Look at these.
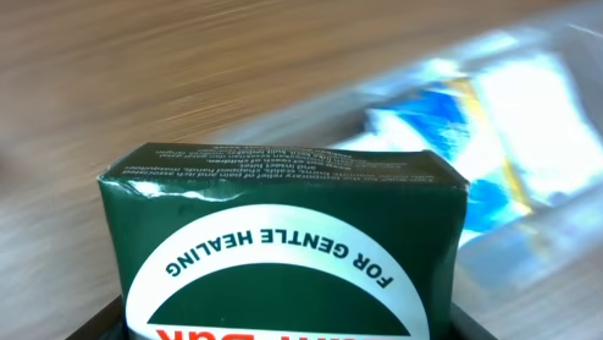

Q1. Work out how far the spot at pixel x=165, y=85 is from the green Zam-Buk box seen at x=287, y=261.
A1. Somewhere around 25.9 centimeters.

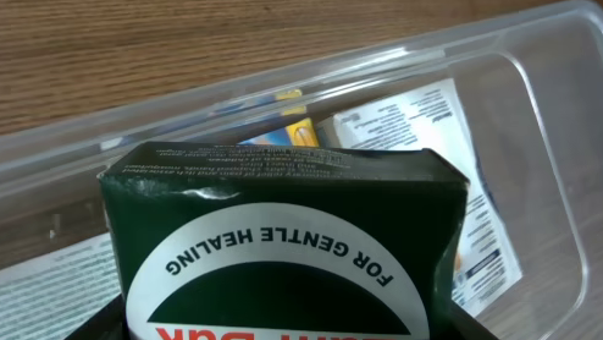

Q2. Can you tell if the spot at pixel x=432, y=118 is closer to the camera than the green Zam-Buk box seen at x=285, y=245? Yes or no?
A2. no

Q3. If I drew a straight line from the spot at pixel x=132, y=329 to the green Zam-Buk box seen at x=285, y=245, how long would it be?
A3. About 3.3 centimeters.

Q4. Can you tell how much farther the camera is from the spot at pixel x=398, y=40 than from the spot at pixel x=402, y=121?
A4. 6.4 centimeters.

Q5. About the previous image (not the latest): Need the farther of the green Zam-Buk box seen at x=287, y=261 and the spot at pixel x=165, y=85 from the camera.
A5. It's the spot at pixel x=165, y=85.

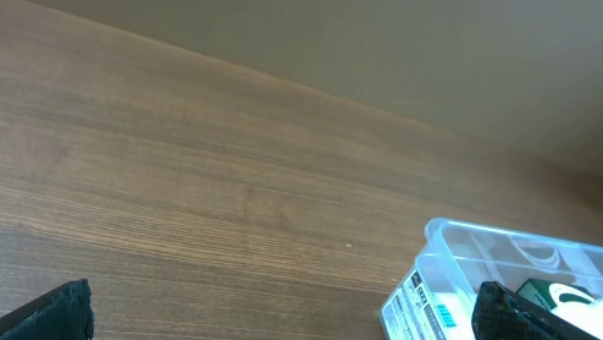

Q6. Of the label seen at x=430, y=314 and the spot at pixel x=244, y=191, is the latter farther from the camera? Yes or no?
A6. yes

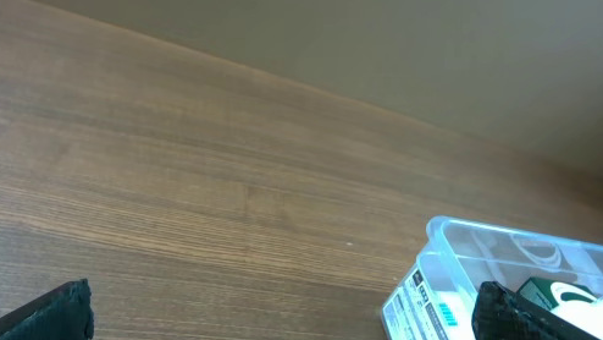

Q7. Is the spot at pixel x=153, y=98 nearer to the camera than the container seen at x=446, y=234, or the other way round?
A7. The container seen at x=446, y=234.

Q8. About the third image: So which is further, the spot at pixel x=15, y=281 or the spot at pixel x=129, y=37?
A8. The spot at pixel x=129, y=37 lies farther out.

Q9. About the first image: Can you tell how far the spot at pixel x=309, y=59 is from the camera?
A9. Somewhere near 31.9 centimeters.

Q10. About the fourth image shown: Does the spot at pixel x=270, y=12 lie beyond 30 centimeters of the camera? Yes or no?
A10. yes

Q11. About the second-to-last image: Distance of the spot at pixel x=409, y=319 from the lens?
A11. I'd estimate 28.8 centimeters.

